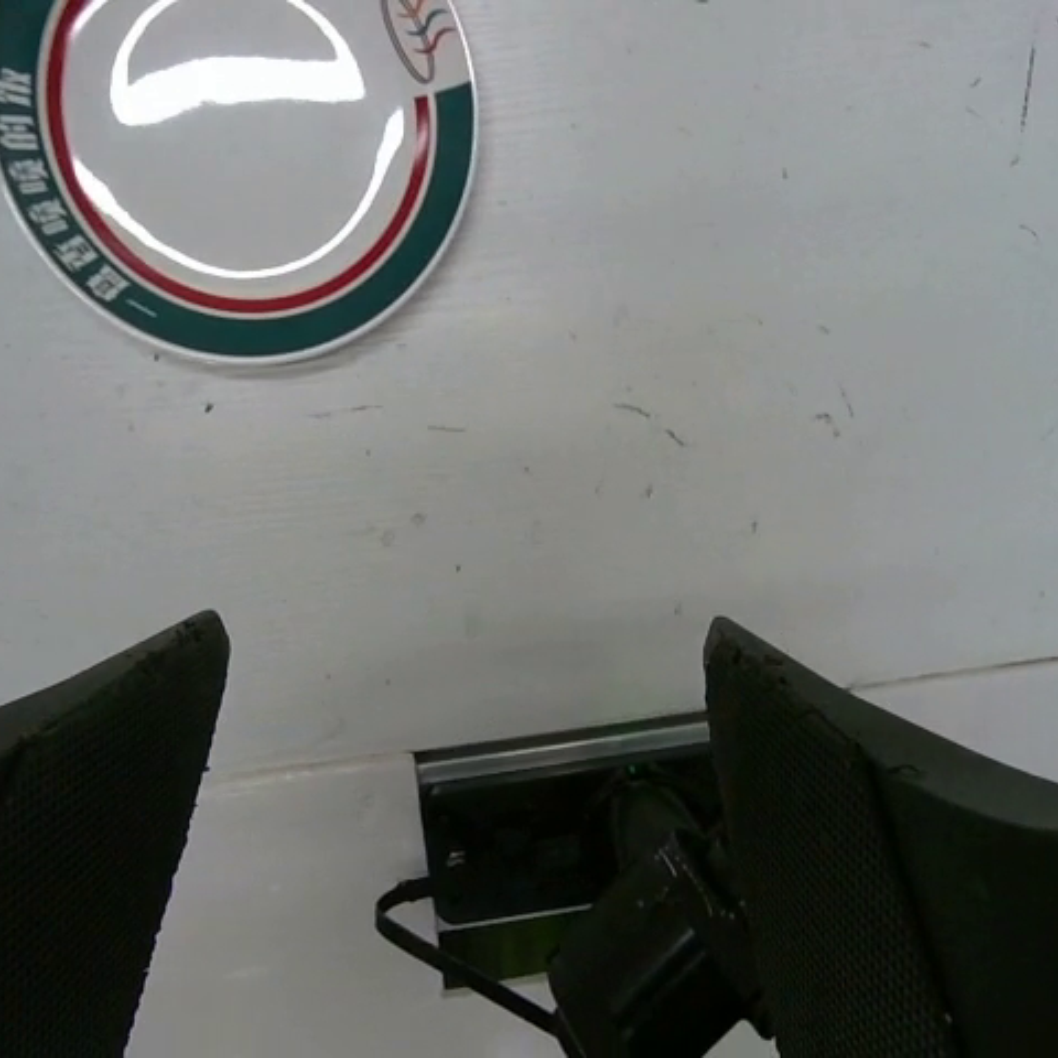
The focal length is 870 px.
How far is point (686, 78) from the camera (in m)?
0.341
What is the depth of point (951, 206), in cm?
36.1
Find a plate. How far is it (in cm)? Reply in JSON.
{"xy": [241, 175], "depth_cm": 33.3}
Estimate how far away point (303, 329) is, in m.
0.344
